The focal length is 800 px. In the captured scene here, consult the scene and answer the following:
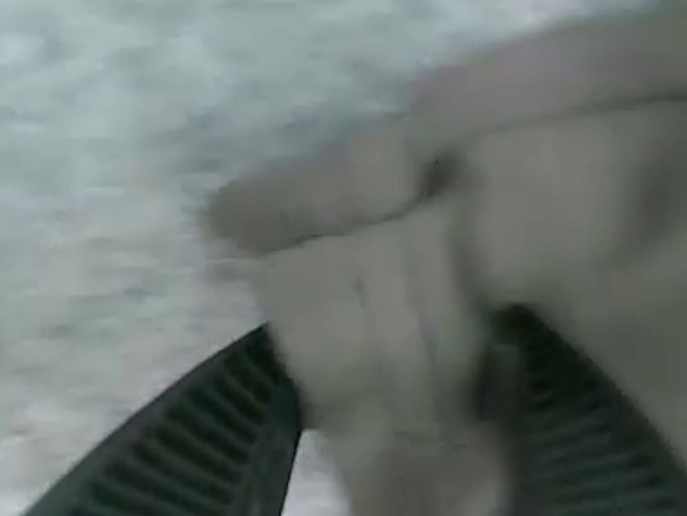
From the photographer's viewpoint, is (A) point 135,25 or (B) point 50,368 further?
(B) point 50,368

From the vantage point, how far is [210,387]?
10.7 cm

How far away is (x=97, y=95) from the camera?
0.10 metres

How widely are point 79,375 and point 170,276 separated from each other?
0.02 m

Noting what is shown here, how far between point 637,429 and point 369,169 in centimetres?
4.6

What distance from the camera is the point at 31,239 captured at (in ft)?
0.38

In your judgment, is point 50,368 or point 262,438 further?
point 50,368

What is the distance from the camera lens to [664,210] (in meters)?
0.11

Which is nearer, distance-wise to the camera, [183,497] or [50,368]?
[183,497]

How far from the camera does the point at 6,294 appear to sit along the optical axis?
121 millimetres

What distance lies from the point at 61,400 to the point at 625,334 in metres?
0.09

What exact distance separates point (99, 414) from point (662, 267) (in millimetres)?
88

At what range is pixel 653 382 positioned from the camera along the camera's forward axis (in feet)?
0.39

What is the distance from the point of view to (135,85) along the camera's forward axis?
0.10 m

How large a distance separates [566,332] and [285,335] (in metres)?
0.04

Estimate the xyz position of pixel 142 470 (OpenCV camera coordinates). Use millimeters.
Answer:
(-22, 24, 95)

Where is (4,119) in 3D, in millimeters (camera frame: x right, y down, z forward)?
(-44, -18, 107)

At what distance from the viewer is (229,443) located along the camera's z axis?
100 mm

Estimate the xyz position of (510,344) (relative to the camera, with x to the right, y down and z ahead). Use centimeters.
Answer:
(2.4, 1.2, 11.3)

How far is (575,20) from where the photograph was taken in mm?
96
